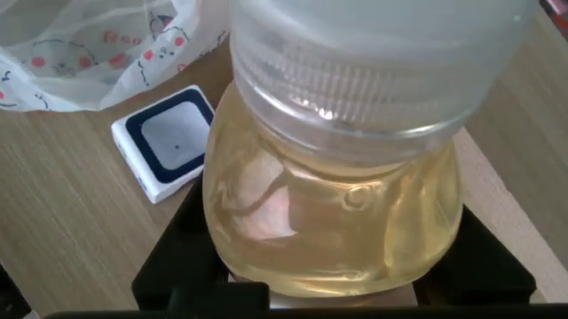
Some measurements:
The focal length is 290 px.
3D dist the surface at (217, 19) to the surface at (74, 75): 194 mm
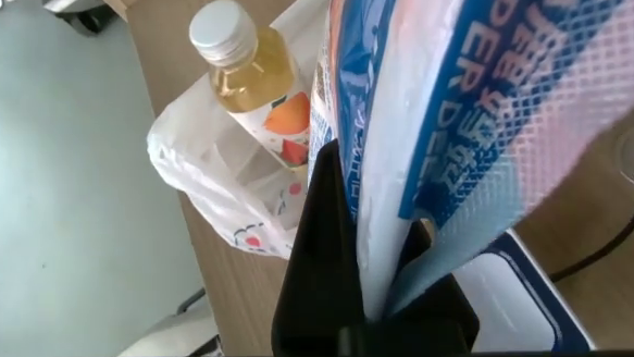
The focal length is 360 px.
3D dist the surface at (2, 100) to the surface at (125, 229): 1299 mm
